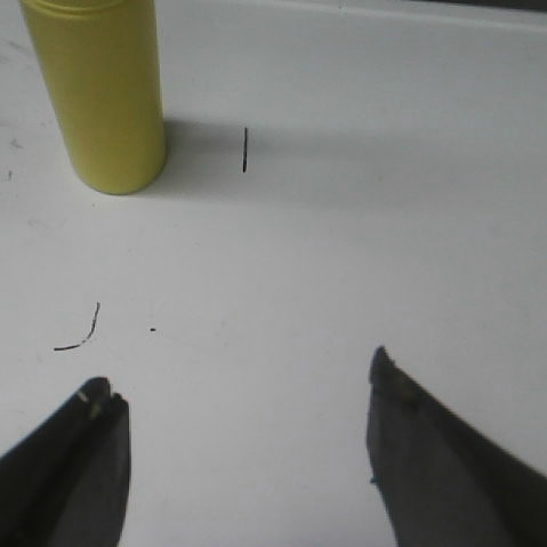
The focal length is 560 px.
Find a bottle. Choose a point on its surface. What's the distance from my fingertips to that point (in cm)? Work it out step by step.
Where the fingertips would meet: pixel (248, 415), depth ≈ 11.7 cm
Bottle: pixel (96, 48), depth ≈ 26.4 cm
Forward = object depth − fingertip depth = 26.4 − 11.7 = 14.7 cm
Right of the fingertips ≈ -6.7 cm
Down from the fingertips ≈ -13.1 cm
Distance = √(forward² + right² + down²) = √(14.7² + (-6.7)² + (-13.1)²) = 20.8 cm
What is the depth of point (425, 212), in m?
0.38
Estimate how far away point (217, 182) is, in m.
0.38
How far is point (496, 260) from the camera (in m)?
0.37
